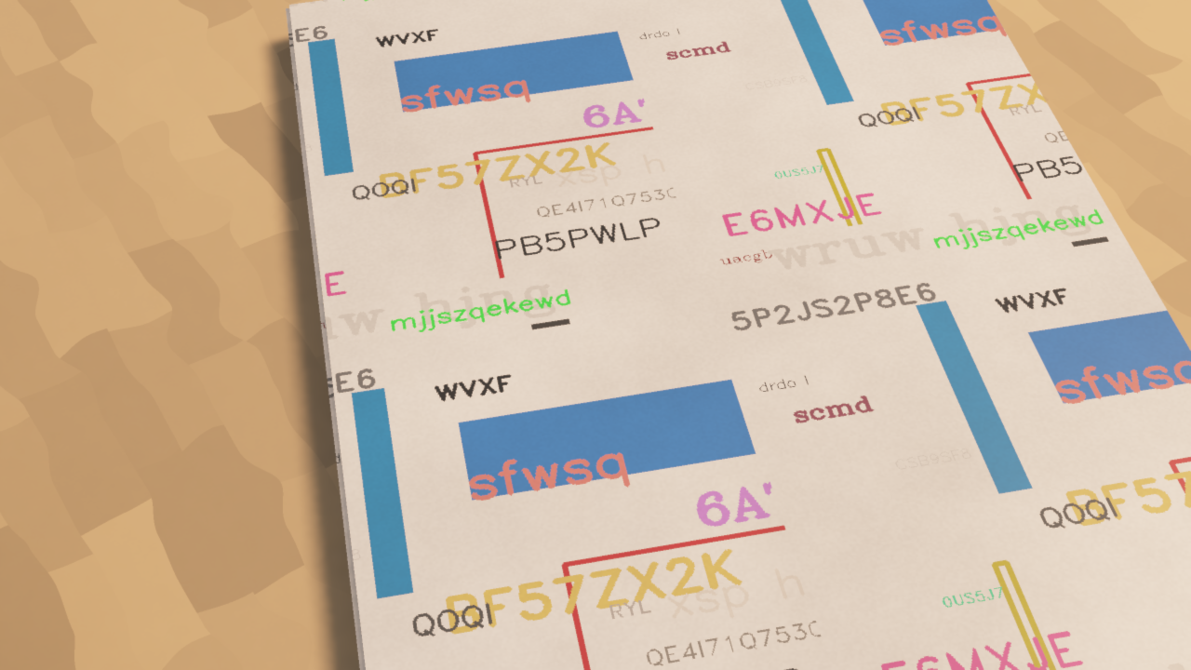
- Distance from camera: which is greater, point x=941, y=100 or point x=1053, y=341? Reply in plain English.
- I think point x=941, y=100.
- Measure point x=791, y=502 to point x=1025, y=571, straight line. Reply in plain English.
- They're about 0.042 m apart.
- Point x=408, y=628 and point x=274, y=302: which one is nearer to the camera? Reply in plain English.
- Point x=408, y=628 is the nearer one.
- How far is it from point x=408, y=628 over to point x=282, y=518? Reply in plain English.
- Roughly 0.042 m.
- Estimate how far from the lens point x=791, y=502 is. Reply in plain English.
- 0.314 m or so.
